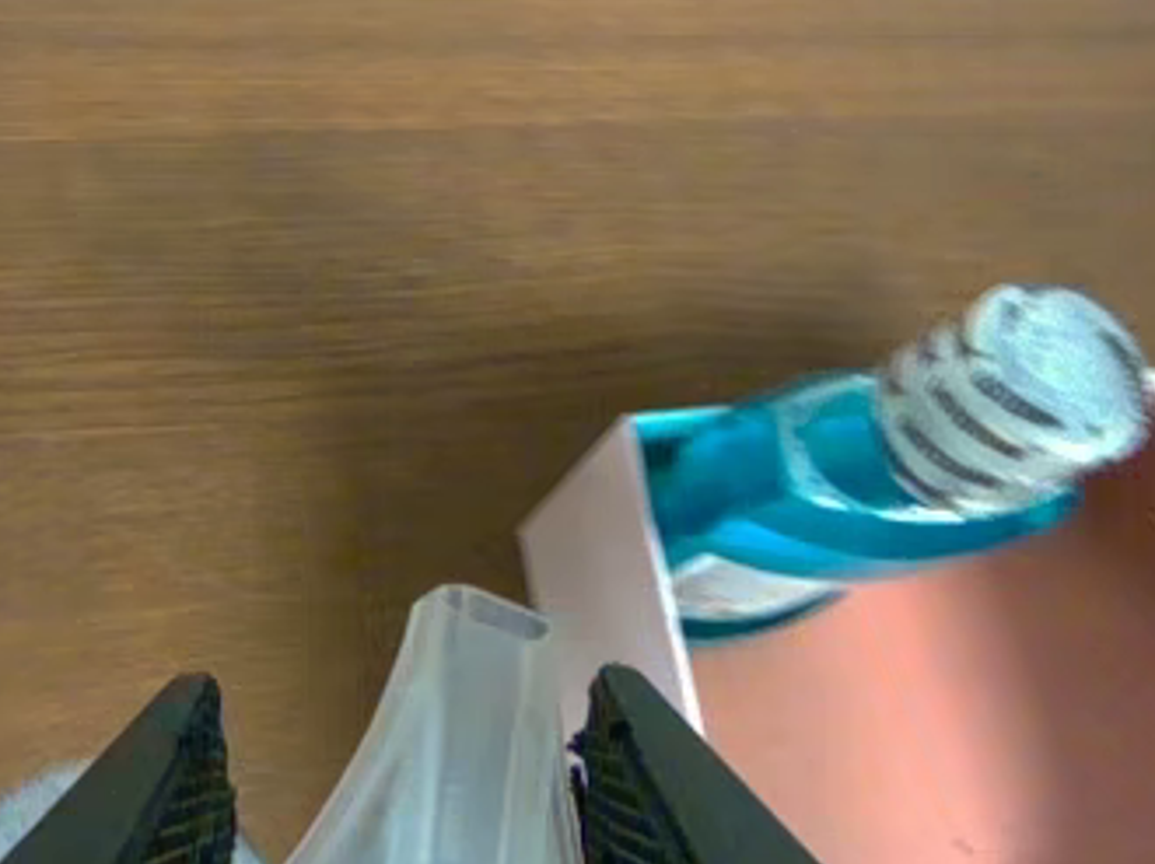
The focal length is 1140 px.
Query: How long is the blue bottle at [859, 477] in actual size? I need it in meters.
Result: 0.097
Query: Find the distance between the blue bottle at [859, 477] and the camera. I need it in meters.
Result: 0.207
